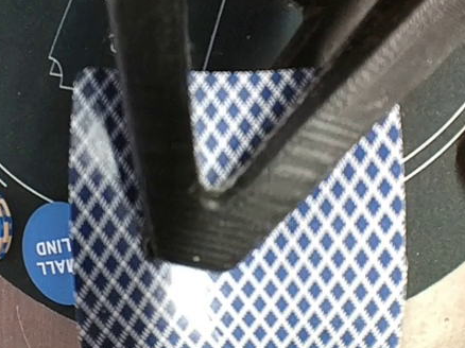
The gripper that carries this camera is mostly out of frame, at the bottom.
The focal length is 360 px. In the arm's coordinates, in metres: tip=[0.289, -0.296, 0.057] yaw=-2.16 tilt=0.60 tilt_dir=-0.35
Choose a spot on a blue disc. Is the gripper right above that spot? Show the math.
Blue disc: pixel (46, 242)
Spot straight below the gripper: (242, 337)
Gap right in the image ≈ -0.099 m
Gap up in the image ≈ 0.019 m
Image right, in the arm's axes = (cos(yaw), sin(yaw)) = (cos(-2.16), sin(-2.16)) = (-0.556, -0.831)
Image up, in the arm's axes = (-sin(yaw), cos(yaw)) = (0.831, -0.556)
Move = gap right × image right + gap up × image up = -0.099 × (-0.556, -0.831) + 0.019 × (0.831, -0.556) = (0.071, 0.072) m
Target = tip + move = (0.289, -0.296) + (0.071, 0.072) = (0.360, -0.224) m
Distance to move = √(0.071² + 0.072²) = 0.101 m
Lined up (within 0.02 m)? 0.101 ≥ 0.02, so no
